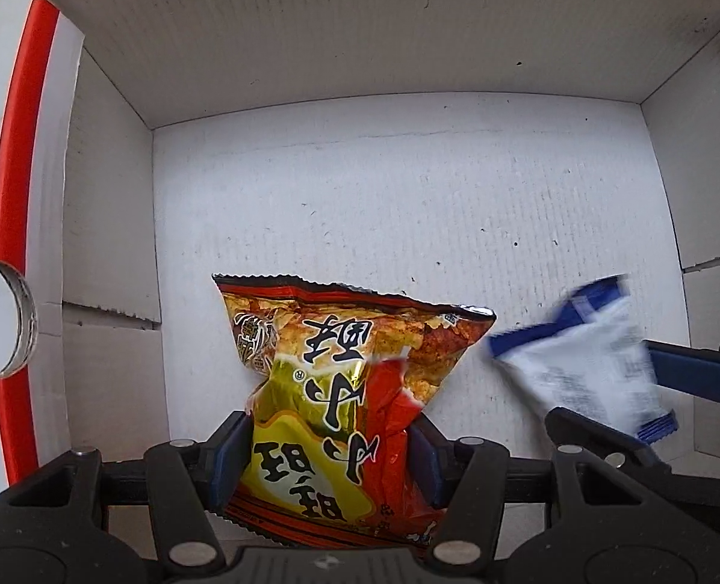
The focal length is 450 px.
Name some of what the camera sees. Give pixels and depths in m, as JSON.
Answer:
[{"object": "white cardboard box", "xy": [391, 201], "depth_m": 0.199}, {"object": "packet", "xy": [589, 358], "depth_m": 0.173}]

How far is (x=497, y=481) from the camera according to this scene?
0.08m

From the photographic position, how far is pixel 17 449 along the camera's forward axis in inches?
3.14

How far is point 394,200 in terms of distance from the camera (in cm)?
19.9

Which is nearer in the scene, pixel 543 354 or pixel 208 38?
pixel 208 38

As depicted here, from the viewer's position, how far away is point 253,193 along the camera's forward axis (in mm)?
197

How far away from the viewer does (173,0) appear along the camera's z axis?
12.2 centimetres

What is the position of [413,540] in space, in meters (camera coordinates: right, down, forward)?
(0.017, 0.073, 0.118)

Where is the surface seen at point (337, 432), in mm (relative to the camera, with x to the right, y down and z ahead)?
(-6, 38, 119)

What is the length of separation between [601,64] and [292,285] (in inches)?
7.26

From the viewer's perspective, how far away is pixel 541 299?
0.20m

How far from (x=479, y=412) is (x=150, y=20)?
20.6 cm

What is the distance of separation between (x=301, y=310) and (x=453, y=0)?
12.9cm

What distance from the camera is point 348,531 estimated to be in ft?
0.39

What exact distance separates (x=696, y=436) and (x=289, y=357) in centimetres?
23.0

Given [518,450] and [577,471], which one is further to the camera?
[518,450]

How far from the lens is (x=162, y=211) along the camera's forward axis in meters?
0.20

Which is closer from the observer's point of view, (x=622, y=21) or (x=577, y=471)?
(x=577, y=471)
